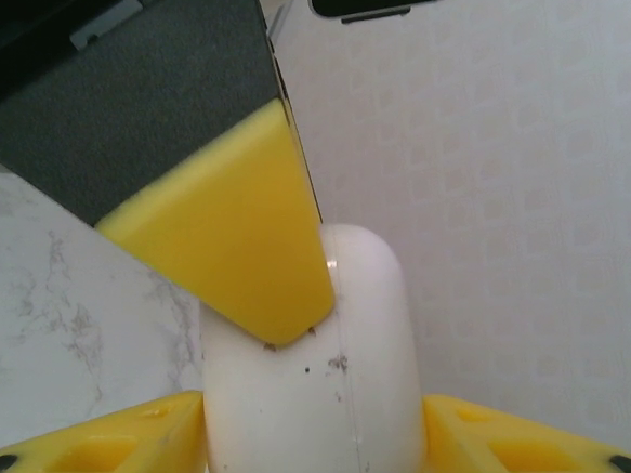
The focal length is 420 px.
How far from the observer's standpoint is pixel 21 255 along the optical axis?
50.8cm

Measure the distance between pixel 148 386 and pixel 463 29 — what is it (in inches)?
22.38

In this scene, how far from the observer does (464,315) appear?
549 mm

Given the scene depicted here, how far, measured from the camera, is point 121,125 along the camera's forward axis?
0.050 metres

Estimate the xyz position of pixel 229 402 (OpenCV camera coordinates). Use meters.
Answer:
(-0.016, 0.032, 0.080)

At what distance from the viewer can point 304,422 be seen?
0.252ft

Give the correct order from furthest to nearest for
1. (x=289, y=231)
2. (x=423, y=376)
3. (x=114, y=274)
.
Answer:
(x=423, y=376) > (x=114, y=274) > (x=289, y=231)

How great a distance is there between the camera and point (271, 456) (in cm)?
7.6

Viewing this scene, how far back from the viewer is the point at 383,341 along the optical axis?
82 mm

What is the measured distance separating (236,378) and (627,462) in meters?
0.064

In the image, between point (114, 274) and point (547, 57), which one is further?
point (114, 274)

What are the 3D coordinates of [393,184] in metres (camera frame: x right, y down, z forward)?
(0.113, -0.075, 0.618)

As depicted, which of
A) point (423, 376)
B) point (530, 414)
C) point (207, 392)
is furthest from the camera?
point (423, 376)

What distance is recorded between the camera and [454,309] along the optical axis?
0.560m

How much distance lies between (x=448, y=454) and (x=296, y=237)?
47mm

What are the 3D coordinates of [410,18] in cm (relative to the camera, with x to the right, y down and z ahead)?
(13.3, -30.4, 59.4)

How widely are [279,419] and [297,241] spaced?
35 mm

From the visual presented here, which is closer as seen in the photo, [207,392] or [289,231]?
[289,231]

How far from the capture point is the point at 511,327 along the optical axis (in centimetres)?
50.8

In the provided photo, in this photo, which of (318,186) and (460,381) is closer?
(460,381)

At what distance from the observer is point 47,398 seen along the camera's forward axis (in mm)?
386

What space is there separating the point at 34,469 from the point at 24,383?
0.417 metres

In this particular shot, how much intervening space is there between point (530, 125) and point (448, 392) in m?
0.357
